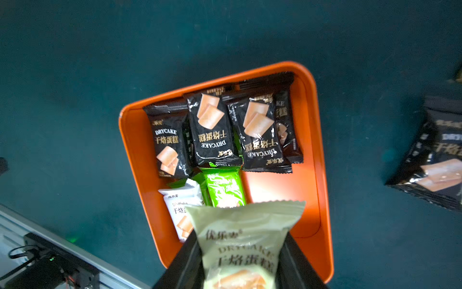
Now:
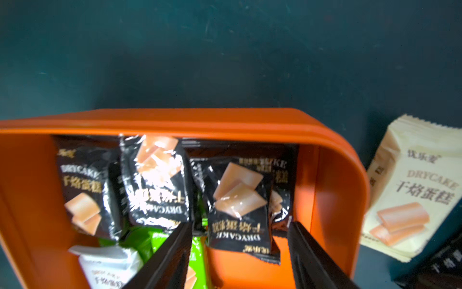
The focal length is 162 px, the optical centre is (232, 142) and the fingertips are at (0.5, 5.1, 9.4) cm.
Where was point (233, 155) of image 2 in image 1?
[250, 97]
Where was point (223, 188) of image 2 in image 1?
[248, 119]
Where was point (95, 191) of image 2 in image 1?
[175, 142]
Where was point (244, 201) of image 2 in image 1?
[261, 125]
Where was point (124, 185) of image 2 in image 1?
[190, 135]
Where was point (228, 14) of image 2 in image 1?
[237, 27]
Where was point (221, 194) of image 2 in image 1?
[247, 123]
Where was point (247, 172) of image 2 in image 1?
[259, 105]
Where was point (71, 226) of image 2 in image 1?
[160, 172]
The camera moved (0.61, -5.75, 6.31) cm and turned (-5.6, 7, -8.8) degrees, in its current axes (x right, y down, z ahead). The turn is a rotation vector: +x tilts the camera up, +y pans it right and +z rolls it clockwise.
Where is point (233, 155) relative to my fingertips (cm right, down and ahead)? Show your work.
In image 1: (250, 97)
Lens distortion: small, but non-square pixels can throw off triangulation
Depth by eye: about 8.5 cm
Right of the camera = (x - centre x) * depth / focal length = (233 - 232) * 8.5 / 162 = 0.1 cm
Down from the camera = (y - centre y) * depth / focal length = (155 - 142) * 8.5 / 162 = 0.7 cm
Offset = (right, down, depth) - fingertips = (0.1, 0.7, 8.5) - (0.5, 5.1, 9.4) = (-0.4, -4.4, -0.9) cm
Between the fingers? no
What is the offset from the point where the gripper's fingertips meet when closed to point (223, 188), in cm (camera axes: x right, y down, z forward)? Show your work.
In image 1: (248, 119)
Lens distortion: small
Corrected for the turn = (248, 119) rotated by (5.6, -7, 8.8) degrees = (233, 104)
Disparity in y = 104 - 188 = -84 px
Pixels from centre = 104 - 142 = -38 px
Depth = (focal length * move down - pixels from centre * move ahead) / disparity = (162 * (-5.75) - (-38) * 6.31) / (-84) = (-931.5 - (-239.78)) / (-84) = -691.72 / (-84) = 8.2 cm
Right of the camera: about -0.4 cm
Down from the camera: about 2.2 cm
Offset = (right, down, depth) - fingertips = (-0.4, 2.2, 8.2) - (0.5, 5.1, 9.4) = (-0.9, -2.9, -1.2) cm
Between the fingers? no
